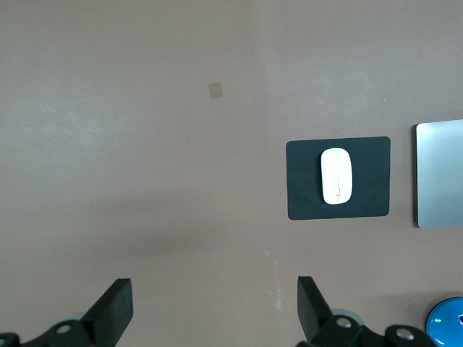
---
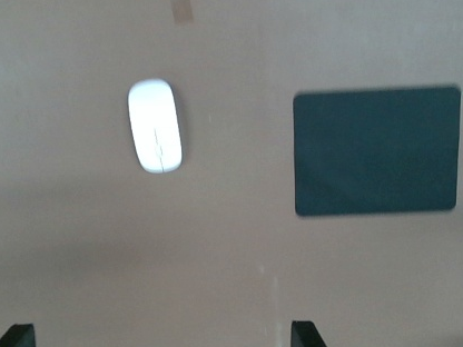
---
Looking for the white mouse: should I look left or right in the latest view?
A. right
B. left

B

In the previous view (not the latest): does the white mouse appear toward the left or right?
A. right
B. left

A

